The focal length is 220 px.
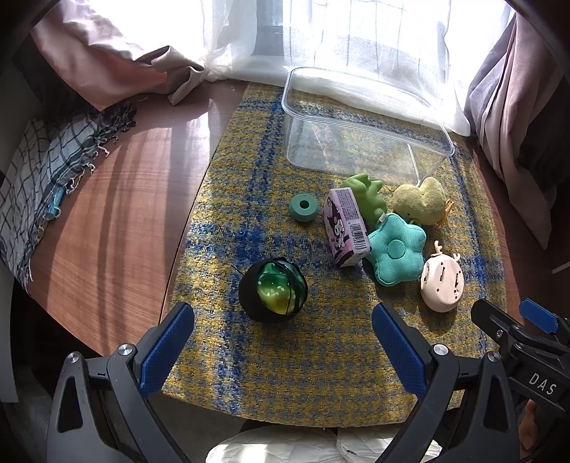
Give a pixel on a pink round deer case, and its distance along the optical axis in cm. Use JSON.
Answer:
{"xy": [442, 281], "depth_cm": 18.8}

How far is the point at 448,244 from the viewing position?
0.762ft

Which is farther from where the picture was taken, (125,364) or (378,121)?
(378,121)

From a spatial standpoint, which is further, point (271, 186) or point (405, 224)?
point (271, 186)

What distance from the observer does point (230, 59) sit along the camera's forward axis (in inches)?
12.96

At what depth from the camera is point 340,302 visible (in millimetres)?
216

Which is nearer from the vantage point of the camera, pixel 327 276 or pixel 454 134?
pixel 327 276

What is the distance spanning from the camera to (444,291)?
0.185 metres

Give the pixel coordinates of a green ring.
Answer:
(303, 207)

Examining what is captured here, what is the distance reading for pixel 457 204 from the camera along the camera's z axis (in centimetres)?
25.6

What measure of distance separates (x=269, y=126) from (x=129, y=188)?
0.237 meters

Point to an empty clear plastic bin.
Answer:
[363, 142]

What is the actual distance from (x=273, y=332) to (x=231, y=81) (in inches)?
18.79

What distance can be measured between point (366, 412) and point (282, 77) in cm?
53.8

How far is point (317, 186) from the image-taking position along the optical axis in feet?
0.867

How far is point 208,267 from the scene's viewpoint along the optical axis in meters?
0.228

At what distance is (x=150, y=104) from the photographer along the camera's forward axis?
1.155 feet

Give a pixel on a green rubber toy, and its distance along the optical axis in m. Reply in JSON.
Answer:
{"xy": [367, 194], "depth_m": 0.214}

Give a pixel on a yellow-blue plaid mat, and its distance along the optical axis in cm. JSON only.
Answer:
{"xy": [271, 356], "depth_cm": 19.5}

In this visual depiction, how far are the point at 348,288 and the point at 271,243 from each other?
0.317 feet

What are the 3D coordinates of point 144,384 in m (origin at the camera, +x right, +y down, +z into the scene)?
(-0.047, 0.048, 0.050)

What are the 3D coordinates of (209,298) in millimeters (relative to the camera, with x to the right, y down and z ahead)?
(-78, 60, 215)

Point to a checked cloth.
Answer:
[32, 185]
